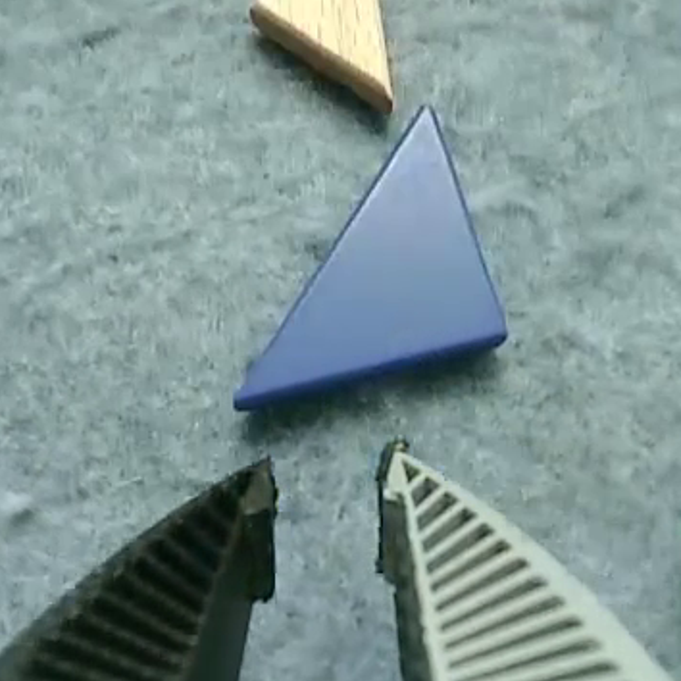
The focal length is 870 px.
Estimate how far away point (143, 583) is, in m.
0.10
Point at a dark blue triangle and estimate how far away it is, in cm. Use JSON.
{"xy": [397, 277], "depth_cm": 14.7}
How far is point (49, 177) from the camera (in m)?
0.17
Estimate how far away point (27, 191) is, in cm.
16.5
